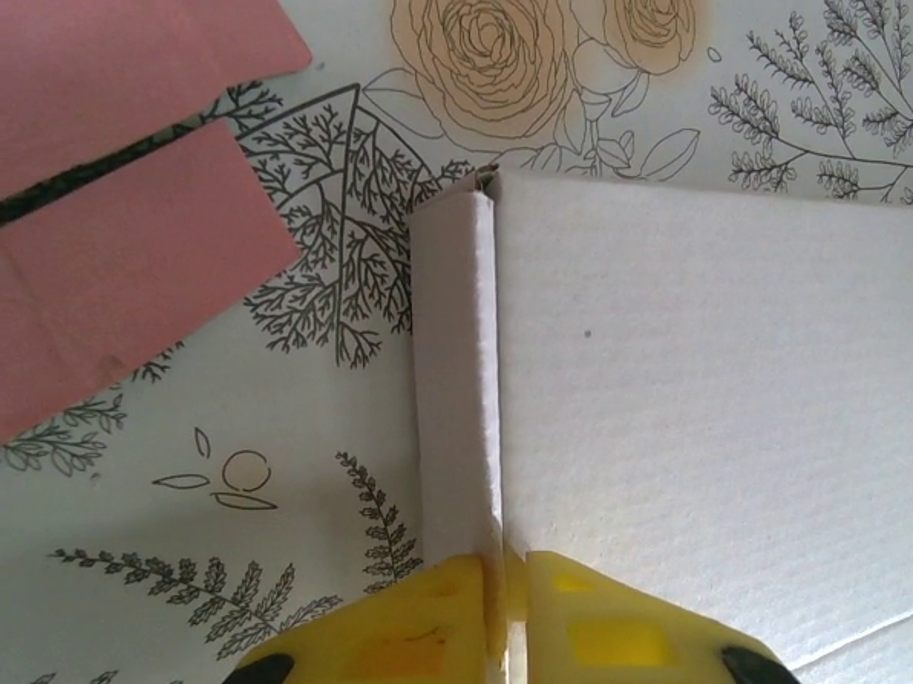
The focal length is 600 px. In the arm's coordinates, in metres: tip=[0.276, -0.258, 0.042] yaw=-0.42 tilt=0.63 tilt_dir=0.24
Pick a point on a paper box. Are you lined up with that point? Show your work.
Paper box: pixel (706, 397)
Going straight down, the gripper lands at: (506, 586)
Error right in the picture ≈ 0.045 m
Error up in the picture ≈ 0.027 m
Picture right, in the arm's axes = (cos(yaw), sin(yaw)) = (cos(-0.42), sin(-0.42)) = (0.913, -0.408)
Picture up, in the arm's axes = (-sin(yaw), cos(yaw)) = (0.408, 0.913)
Move = error right × picture right + error up × picture up = 0.045 × (0.913, -0.408) + 0.027 × (0.408, 0.913) = (0.052, 0.006) m
Target = tip + move = (0.276, -0.258) + (0.052, 0.006) = (0.328, -0.252) m
Distance to move = √(0.052² + 0.006²) = 0.052 m
Lined up (within 0.02 m)? 0.052 ≥ 0.02, so no
